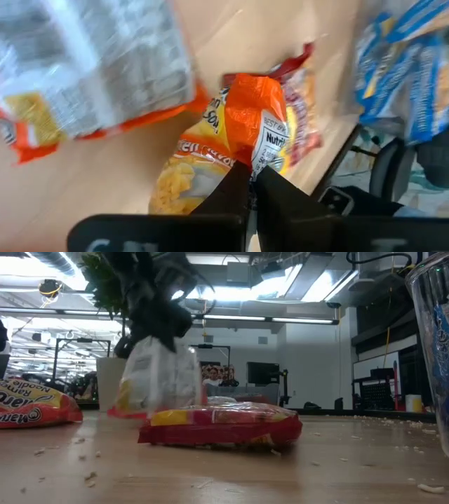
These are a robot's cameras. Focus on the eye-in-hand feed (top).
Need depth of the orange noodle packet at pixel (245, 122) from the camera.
0.102 metres
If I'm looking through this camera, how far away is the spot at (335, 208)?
0.390 metres
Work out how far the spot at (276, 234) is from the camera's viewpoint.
0.066 metres
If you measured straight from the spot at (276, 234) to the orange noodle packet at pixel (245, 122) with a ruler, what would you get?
0.050 metres
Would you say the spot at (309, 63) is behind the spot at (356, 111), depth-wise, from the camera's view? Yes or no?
no
